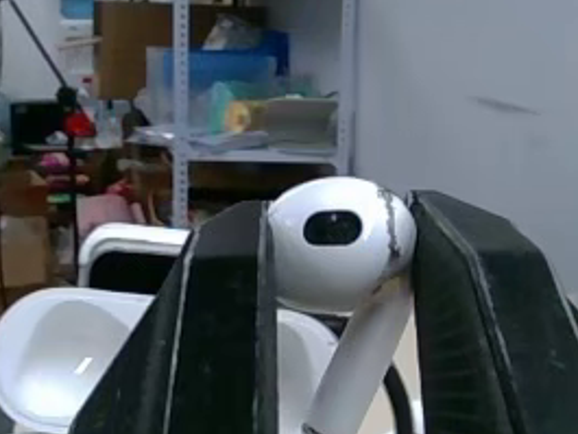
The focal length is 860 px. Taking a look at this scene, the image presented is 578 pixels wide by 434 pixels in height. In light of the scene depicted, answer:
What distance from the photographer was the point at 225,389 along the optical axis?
0.07 meters

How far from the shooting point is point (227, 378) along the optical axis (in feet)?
0.22

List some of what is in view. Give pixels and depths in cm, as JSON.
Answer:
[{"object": "earbuds", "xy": [341, 243], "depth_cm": 9.7}, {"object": "open case", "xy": [92, 406], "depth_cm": 6.8}]

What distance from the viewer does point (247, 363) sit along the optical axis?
6.8 cm

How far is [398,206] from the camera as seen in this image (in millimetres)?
100

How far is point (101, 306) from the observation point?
19.2cm

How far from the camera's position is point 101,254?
0.20 meters
